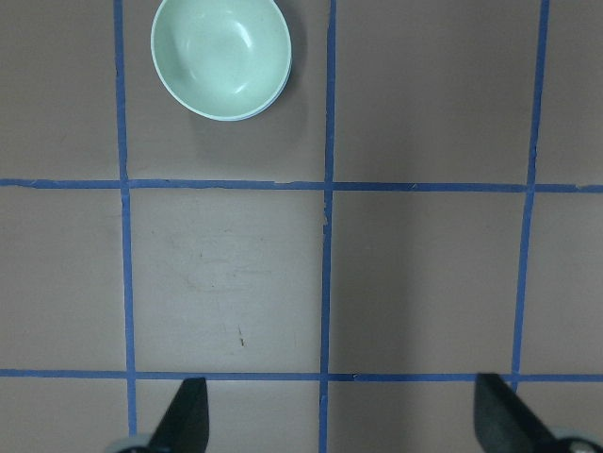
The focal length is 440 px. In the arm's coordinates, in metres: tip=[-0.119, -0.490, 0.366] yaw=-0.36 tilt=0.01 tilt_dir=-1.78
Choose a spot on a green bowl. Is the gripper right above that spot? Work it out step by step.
Green bowl: pixel (220, 52)
Where the gripper would land: (314, 240)
Error right in the image ≈ -0.103 m
Error up in the image ≈ 0.217 m
Image right, in the arm's axes = (cos(yaw), sin(yaw)) = (cos(-0.36), sin(-0.36)) = (0.936, -0.352)
Image up, in the arm's axes = (-sin(yaw), cos(yaw)) = (0.352, 0.936)
Move = error right × image right + error up × image up = -0.103 × (0.936, -0.352) + 0.217 × (0.352, 0.936) = (-0.020, 0.239) m
Goal = tip + move = (-0.119, -0.490) + (-0.020, 0.239) = (-0.139, -0.251) m
Distance to move = √((-0.020)² + 0.239²) = 0.240 m
Lined up (within 0.02 m)? 0.240 ≥ 0.02, so no
